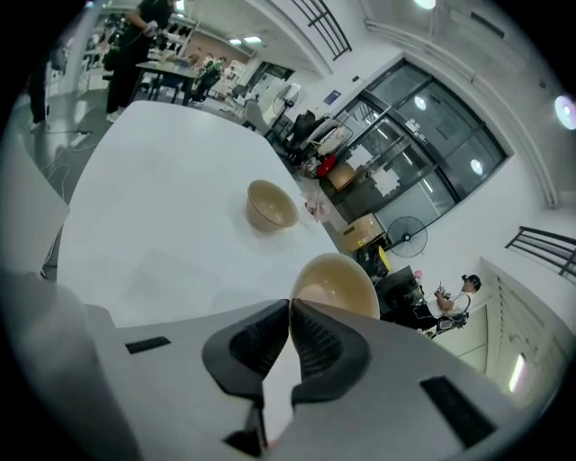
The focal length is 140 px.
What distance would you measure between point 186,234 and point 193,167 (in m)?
0.201

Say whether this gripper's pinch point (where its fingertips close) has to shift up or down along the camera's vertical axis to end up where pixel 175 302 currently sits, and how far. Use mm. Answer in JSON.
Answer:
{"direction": "down", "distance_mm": 50}

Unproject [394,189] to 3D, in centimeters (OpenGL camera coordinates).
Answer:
(271.3, 116.4, -299.3)

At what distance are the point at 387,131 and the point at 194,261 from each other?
4.720m

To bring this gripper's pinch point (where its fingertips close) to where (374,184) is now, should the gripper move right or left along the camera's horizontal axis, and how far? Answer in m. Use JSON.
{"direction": "right", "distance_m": 2.303}

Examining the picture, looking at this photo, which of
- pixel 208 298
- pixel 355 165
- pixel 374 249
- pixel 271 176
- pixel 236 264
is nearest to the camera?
pixel 208 298

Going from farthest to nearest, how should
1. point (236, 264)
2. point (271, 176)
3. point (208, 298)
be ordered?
point (271, 176) → point (236, 264) → point (208, 298)

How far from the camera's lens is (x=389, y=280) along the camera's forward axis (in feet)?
8.399

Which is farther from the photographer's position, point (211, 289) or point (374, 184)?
point (374, 184)

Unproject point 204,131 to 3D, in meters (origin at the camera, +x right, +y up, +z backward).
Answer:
(-0.322, 0.386, -0.391)

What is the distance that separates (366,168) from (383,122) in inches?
58.83

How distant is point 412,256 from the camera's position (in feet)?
8.520

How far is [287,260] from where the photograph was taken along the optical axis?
1.117 ft

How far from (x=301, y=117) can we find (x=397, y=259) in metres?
4.030

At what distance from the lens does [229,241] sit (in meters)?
0.272

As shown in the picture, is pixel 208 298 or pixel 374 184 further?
pixel 374 184

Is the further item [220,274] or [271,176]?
[271,176]

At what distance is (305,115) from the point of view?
2.342m

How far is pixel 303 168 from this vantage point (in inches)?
145.00

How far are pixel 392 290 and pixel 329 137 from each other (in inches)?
150.99

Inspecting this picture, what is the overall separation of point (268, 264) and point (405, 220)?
3.861m

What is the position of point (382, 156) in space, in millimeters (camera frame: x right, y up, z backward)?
(2485, 2102, -2999)

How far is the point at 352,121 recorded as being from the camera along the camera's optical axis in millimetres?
3239

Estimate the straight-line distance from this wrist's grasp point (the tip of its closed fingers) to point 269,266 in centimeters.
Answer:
19.8

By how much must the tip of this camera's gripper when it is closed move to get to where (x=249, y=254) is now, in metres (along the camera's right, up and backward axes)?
(-0.081, 0.009, -0.179)

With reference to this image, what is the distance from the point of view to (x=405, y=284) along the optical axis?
85.99 inches

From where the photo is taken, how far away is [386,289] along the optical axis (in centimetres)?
242.7
